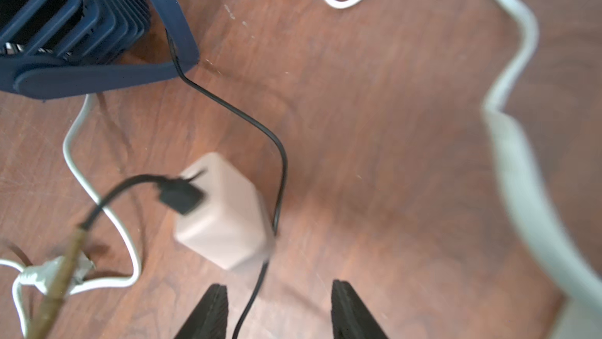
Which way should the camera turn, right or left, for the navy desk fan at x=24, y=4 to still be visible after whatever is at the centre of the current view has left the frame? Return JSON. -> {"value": "left"}
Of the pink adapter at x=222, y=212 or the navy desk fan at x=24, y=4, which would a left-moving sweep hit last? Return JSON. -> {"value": "the navy desk fan"}
